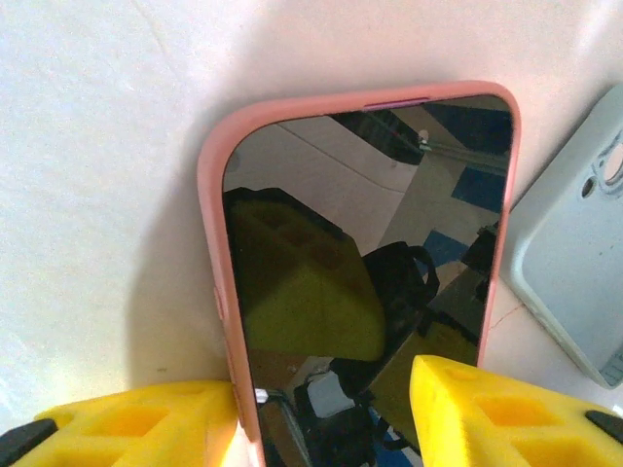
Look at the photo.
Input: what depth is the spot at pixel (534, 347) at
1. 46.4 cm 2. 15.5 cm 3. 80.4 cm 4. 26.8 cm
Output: 2
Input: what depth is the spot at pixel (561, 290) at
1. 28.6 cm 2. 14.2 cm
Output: 2
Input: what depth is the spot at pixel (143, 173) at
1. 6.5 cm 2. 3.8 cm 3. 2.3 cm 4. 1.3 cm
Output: 1
